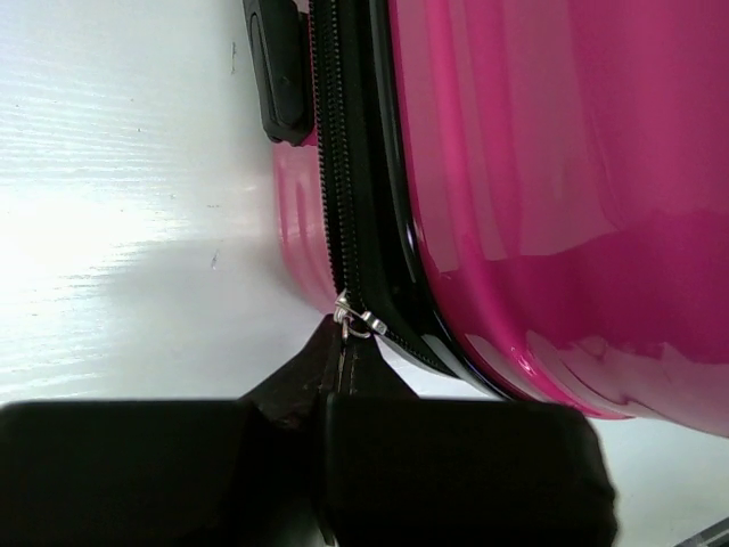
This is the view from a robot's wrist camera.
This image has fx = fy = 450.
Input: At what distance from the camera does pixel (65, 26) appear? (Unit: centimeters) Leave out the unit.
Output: 19.0
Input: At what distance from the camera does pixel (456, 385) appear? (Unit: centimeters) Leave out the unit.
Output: 28.3
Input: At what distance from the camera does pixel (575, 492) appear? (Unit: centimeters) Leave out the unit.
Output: 3.0
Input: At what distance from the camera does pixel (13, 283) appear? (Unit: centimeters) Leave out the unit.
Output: 18.2
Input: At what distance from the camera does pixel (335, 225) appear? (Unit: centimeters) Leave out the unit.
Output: 13.2
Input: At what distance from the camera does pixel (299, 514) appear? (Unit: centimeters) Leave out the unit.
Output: 6.6
